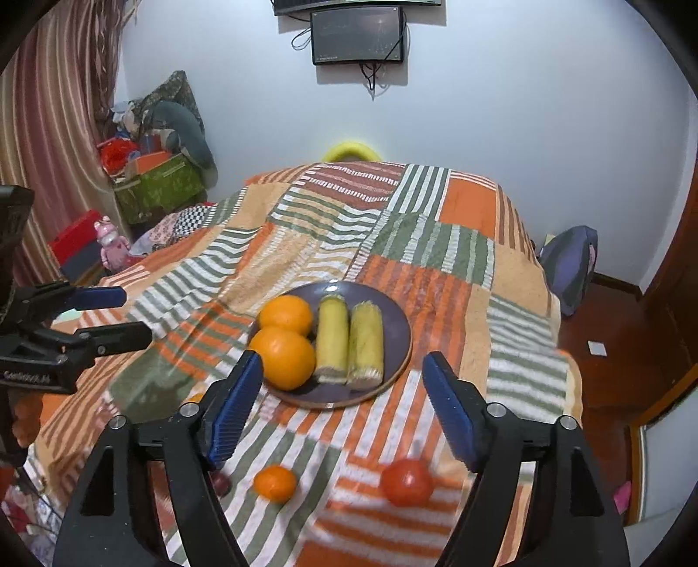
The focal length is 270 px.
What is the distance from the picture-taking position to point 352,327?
0.962 ft

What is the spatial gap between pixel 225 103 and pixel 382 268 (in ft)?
4.63

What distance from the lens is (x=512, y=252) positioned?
0.42 meters

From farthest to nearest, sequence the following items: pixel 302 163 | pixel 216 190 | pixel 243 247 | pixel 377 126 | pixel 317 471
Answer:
pixel 216 190, pixel 302 163, pixel 377 126, pixel 243 247, pixel 317 471

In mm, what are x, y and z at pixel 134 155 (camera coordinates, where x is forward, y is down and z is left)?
(1062, -768, 1184)

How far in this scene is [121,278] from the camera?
36.7 cm

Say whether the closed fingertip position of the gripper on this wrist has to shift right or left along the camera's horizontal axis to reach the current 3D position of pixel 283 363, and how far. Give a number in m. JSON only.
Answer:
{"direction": "left", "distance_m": 0.053}

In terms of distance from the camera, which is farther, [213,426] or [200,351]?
[200,351]

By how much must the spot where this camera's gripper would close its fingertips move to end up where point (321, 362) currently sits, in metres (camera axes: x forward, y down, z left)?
(0.130, 0.036, 0.020)

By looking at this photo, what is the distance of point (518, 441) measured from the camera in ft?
0.18

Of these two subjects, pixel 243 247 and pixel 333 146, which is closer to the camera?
pixel 243 247

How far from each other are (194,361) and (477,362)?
34.3 centimetres

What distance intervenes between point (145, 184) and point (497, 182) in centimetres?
178.9

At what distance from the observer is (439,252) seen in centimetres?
40.2

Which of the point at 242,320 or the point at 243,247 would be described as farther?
the point at 243,247

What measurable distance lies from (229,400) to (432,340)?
0.868ft

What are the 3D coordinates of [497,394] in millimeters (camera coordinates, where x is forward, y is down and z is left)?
(237, 111, -166)

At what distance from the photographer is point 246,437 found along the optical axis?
0.755 feet

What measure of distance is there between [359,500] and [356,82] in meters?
1.35

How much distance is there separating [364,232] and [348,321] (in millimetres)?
194

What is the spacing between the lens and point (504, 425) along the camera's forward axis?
0.06 metres

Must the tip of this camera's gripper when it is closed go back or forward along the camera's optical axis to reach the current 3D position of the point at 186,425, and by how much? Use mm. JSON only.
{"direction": "back", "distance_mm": 65}

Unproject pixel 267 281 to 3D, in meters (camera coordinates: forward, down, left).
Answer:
(0.405, -0.012, 0.113)

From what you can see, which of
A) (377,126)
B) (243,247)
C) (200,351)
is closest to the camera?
(200,351)

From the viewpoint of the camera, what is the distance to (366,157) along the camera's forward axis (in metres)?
1.17

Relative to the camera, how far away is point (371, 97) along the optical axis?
981 mm

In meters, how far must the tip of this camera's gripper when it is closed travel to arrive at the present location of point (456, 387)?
0.06
